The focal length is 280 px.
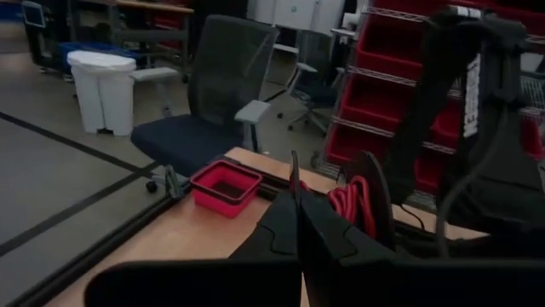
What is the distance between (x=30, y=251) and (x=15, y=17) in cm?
410.9

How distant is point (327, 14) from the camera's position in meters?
3.941

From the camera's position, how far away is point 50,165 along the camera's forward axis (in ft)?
5.953

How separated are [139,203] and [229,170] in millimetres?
1264

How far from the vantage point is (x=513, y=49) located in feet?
0.919

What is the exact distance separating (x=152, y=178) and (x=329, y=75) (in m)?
2.178

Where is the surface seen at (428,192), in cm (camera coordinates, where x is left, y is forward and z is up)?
(-101.9, 180.6, -24.0)

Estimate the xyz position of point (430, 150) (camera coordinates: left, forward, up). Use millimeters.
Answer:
(-1067, 1871, 36)

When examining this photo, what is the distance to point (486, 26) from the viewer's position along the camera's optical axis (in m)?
0.294

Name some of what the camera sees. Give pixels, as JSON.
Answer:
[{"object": "red-wound spool", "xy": [358, 205]}]

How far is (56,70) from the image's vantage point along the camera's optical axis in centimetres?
311.7

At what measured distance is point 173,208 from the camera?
21.00 inches

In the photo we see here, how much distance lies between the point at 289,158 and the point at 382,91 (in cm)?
99.6

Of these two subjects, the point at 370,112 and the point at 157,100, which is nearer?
the point at 370,112

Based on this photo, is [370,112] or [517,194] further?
[370,112]

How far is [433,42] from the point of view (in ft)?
1.161

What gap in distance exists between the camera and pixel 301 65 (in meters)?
2.890

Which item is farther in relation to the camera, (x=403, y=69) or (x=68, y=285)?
(x=403, y=69)
